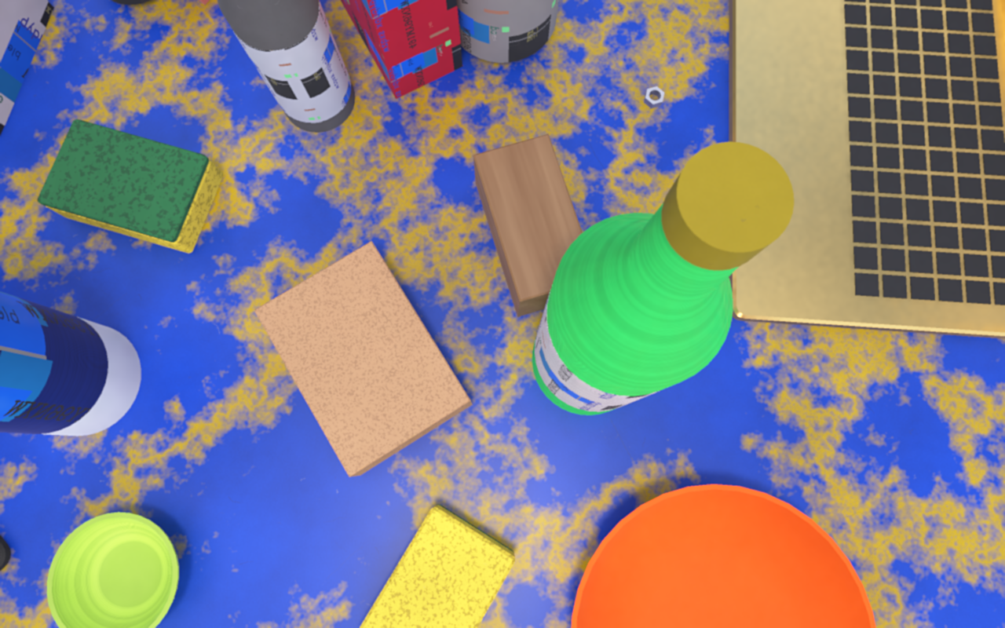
**The laptop at (876, 161): more than 0.8 meters from the lens or not?**
no

**What's the distance to the nut at (656, 93) from the camera position, in m?**
0.506

**What's the z-distance of pixel (281, 423) from the camera, in m?**
0.459

